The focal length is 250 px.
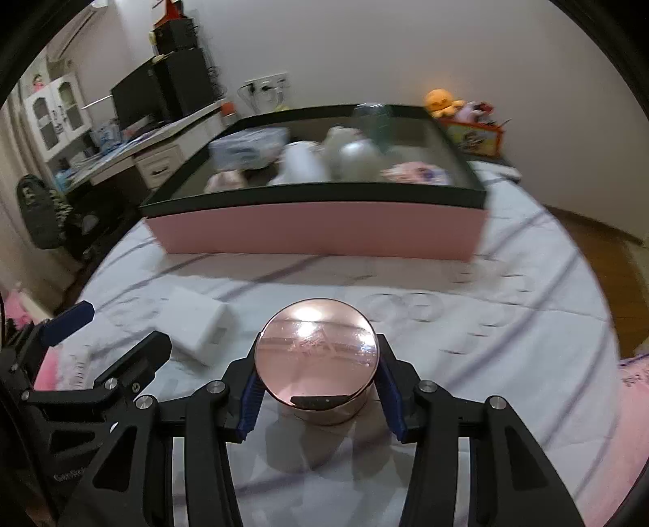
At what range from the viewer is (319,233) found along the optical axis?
0.17 m

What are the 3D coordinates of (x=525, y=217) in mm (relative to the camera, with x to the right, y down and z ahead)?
(197, -58, 175)

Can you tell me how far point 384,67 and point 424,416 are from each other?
4.295 feet

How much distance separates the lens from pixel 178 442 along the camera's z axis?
4.09 inches

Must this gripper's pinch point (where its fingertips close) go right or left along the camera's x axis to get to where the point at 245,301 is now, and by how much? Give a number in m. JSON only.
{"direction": "left", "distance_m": 0.051}

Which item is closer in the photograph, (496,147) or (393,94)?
(496,147)

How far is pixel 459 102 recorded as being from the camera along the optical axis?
768 millimetres

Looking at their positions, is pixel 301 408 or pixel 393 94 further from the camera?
pixel 393 94

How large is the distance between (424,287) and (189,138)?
44.96 inches

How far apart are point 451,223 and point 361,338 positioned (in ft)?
0.33

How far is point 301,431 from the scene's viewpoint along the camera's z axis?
0.347 ft

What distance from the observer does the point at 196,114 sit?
0.86 meters

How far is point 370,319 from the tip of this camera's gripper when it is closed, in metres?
0.03

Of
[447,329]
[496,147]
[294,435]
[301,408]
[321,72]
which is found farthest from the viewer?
[321,72]

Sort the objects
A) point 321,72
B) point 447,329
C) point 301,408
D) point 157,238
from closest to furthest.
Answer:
1. point 301,408
2. point 447,329
3. point 157,238
4. point 321,72

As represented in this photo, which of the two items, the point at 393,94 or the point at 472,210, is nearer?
the point at 472,210

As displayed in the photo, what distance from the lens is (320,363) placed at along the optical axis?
8.6cm

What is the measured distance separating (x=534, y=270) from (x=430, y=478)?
17.8cm

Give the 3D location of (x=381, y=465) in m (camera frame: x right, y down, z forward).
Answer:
(0.029, 0.087, 0.089)

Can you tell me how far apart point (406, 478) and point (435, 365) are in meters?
0.06

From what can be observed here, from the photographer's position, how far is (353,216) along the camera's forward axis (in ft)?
0.50

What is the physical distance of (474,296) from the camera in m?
0.14

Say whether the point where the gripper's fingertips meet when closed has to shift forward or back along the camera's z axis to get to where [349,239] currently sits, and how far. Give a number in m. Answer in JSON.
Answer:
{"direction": "forward", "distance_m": 0.038}

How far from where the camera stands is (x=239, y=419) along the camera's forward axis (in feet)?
0.21

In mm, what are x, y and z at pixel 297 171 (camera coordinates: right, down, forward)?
(-17, -80, 176)

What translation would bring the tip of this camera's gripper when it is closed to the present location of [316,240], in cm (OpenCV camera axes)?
(-0.3, -6.2, 4.4)

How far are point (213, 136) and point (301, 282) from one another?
1217 mm
